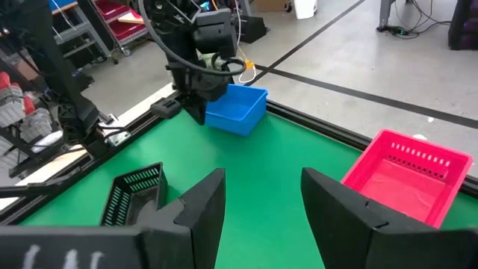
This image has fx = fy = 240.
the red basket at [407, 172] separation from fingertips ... 37.0 centimeters
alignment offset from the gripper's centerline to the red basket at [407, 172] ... right 25.1 centimeters, down 13.0 centimeters
